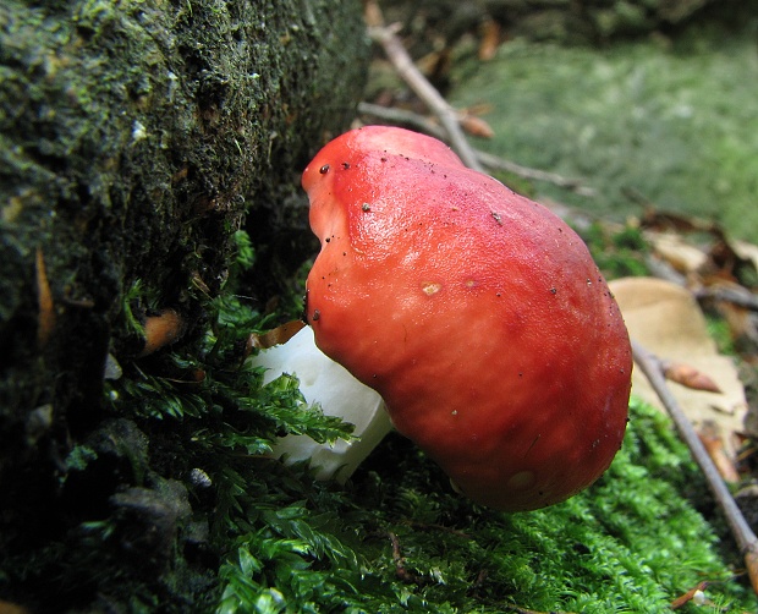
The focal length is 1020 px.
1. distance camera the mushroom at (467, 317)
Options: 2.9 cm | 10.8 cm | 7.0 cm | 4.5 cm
10.8 cm
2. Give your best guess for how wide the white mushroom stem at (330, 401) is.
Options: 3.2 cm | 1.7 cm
1.7 cm
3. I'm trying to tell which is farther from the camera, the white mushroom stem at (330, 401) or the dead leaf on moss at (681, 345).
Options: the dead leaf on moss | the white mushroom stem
the dead leaf on moss
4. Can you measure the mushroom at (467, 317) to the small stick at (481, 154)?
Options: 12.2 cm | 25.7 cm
12.2 cm
